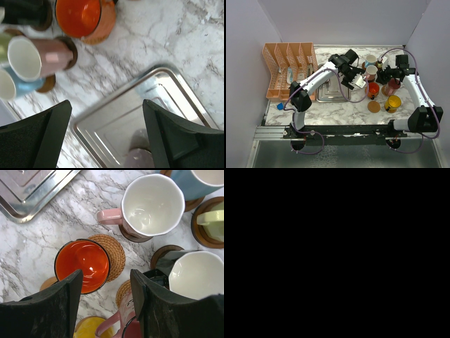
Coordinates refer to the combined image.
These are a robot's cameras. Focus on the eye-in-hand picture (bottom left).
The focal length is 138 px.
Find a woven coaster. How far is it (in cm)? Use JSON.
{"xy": [110, 252], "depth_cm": 30.0}
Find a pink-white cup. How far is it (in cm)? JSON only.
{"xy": [152, 203], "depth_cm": 23.7}
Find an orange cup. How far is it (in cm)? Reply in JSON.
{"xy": [82, 266], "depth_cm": 28.0}
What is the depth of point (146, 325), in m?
0.09
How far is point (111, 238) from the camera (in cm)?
29.9
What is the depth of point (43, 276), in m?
0.31
